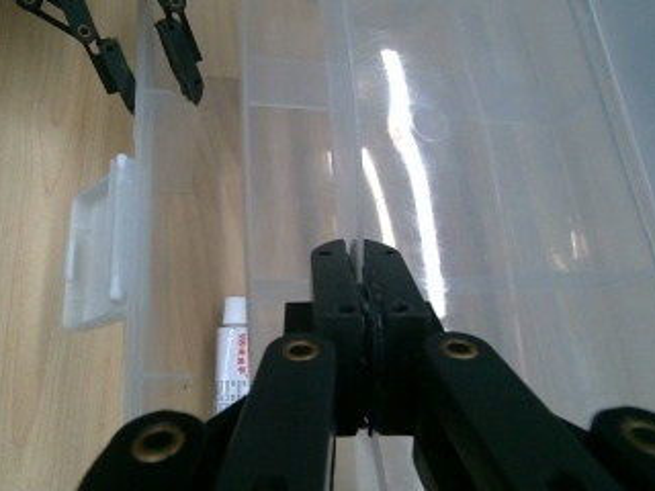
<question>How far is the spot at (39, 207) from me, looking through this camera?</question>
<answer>About 260mm.</answer>
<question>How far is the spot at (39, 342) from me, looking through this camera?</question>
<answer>About 237mm.</answer>
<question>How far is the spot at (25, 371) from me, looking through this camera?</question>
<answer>About 231mm.</answer>
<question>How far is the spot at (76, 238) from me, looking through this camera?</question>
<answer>About 212mm.</answer>
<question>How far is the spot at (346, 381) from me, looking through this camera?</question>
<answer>About 80mm.</answer>
